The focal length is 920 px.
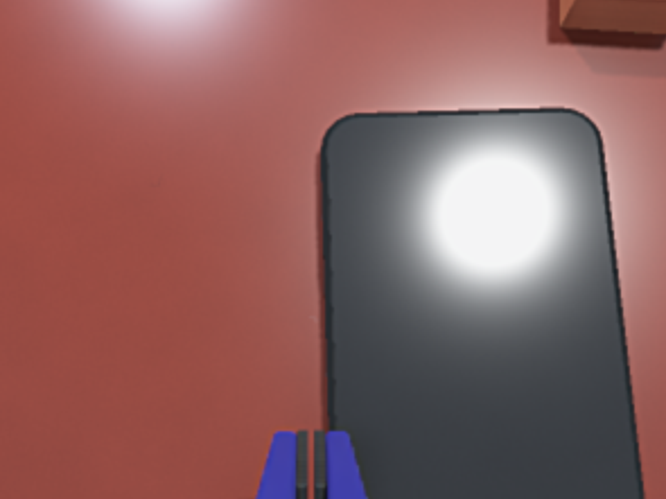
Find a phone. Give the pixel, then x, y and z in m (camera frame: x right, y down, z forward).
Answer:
[495,418], at (0.036, 0.038, 0.209)

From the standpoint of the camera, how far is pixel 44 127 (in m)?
0.23

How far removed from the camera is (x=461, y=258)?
0.714 ft

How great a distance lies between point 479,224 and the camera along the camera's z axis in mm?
219

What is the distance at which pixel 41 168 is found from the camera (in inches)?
9.05
